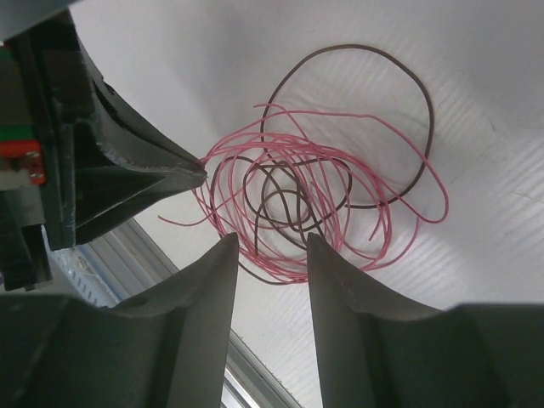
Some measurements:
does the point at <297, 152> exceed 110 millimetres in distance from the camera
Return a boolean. True
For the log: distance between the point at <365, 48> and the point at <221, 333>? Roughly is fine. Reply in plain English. From the point at <365, 48> to the point at <221, 333> it is 152 millimetres.
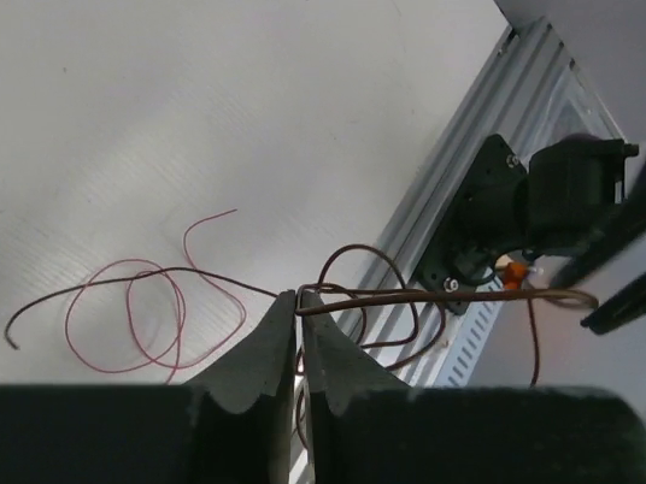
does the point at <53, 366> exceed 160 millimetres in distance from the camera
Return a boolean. True
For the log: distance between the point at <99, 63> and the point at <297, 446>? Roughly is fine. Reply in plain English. From the point at <99, 63> to the point at <297, 446> it is 310 millimetres.
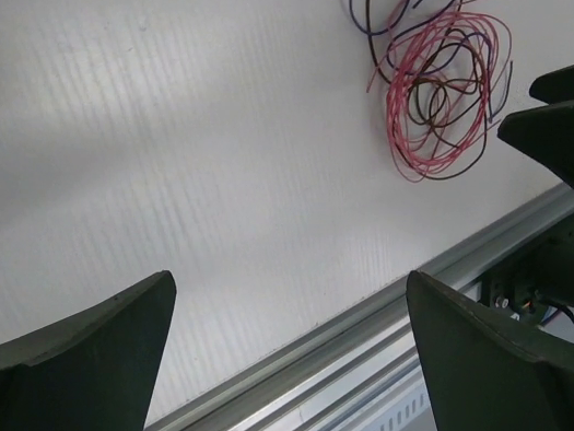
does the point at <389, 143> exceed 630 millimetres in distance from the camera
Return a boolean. False
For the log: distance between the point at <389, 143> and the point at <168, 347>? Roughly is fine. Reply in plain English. From the point at <389, 143> to the point at <168, 347> it is 196 millimetres.
